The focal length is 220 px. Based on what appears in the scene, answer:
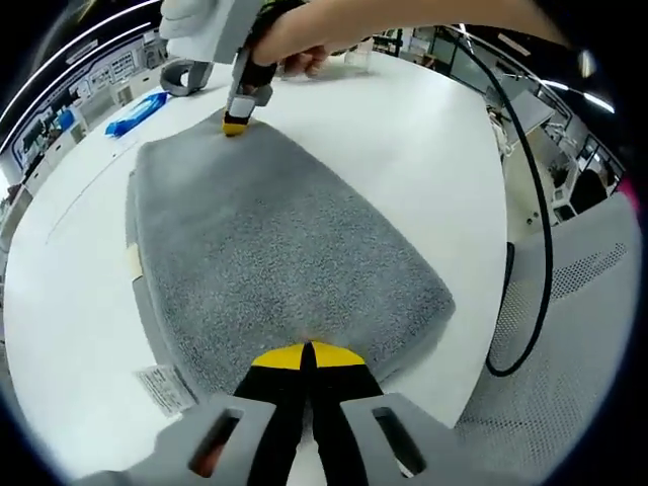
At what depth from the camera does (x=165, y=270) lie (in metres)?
0.125

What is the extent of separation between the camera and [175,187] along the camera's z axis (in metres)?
0.164

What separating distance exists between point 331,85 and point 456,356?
20.12 inches

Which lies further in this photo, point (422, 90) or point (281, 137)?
point (422, 90)

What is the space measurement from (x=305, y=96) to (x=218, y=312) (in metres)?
0.380

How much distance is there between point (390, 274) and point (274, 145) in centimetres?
16.5

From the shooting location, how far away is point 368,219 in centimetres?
15.7

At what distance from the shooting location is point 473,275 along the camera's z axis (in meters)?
0.156

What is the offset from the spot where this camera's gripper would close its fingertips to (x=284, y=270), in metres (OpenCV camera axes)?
(-0.018, -0.035, 0.008)

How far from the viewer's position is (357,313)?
0.395 ft

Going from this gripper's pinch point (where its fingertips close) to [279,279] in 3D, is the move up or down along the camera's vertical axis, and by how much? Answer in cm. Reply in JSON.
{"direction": "up", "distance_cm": 3.0}

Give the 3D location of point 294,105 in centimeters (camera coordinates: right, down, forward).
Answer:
(-3.8, -23.2, 29.8)

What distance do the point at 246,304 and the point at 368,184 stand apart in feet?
0.511

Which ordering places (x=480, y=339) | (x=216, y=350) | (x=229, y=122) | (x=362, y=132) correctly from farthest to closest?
1. (x=362, y=132)
2. (x=229, y=122)
3. (x=480, y=339)
4. (x=216, y=350)

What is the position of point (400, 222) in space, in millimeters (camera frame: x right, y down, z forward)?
(74, -22, 180)

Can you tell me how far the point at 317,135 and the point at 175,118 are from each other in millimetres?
295

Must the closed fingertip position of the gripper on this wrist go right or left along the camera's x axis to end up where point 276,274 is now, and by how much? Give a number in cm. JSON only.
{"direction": "left", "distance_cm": 2.2}

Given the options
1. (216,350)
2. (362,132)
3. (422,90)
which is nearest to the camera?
(216,350)

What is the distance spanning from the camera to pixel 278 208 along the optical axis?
15.7 centimetres

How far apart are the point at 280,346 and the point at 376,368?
5.5 centimetres

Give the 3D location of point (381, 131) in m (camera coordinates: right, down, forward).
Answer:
(0.092, -0.166, 0.267)

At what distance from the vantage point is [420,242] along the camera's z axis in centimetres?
17.0

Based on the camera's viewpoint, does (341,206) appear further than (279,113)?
No

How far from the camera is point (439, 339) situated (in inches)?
5.03

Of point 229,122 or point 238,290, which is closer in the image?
point 238,290

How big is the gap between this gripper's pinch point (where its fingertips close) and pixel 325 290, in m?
0.026

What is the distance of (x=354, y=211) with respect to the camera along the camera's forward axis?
0.525 ft
